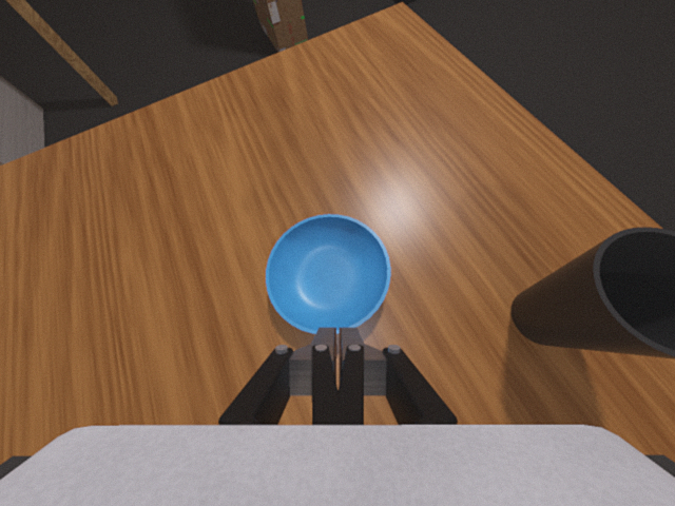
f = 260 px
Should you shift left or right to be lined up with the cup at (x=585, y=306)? right
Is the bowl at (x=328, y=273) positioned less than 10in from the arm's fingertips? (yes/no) yes
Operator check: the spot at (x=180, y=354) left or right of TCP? left
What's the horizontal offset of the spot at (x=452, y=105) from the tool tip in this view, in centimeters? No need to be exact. right 15cm
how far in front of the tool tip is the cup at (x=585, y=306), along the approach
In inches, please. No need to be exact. approximately 1in
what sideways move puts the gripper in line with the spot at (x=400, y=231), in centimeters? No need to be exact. right 7cm
